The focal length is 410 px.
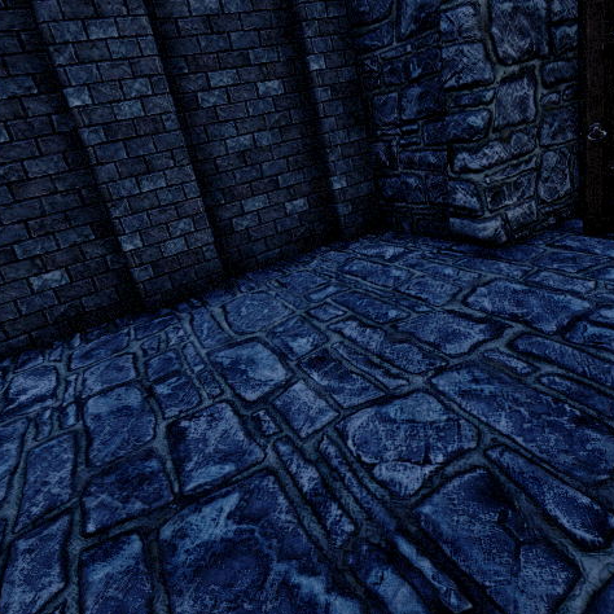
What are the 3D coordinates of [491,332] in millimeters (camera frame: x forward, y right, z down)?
(2925, 1309, 167)

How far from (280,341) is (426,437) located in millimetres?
1606

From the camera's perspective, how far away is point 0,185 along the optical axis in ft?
13.3

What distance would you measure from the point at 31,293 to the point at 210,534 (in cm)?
368

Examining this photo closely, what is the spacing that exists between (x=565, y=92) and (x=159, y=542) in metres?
5.14

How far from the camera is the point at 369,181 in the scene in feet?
18.7

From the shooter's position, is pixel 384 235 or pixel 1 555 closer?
pixel 1 555

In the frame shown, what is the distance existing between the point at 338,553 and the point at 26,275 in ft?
13.9

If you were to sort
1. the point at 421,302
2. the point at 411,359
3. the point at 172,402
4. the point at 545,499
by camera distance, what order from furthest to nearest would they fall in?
the point at 421,302 → the point at 172,402 → the point at 411,359 → the point at 545,499

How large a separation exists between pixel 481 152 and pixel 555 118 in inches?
42.3

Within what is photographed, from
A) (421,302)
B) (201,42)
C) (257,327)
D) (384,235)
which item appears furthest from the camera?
(384,235)

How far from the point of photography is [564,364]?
2446 mm

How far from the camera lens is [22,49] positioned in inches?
150

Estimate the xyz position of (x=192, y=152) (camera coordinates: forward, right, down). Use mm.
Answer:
(4737, -1335, -1826)

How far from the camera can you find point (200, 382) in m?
3.18

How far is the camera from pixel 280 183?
5325 millimetres

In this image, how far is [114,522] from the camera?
2.16 meters

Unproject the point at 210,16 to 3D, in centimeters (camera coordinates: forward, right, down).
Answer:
(441, -108, -328)

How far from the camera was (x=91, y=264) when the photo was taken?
4614mm

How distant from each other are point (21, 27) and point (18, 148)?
1.11m

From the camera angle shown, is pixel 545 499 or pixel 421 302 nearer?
pixel 545 499

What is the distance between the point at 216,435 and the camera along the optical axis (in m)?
2.58

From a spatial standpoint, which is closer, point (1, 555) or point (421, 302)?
point (1, 555)
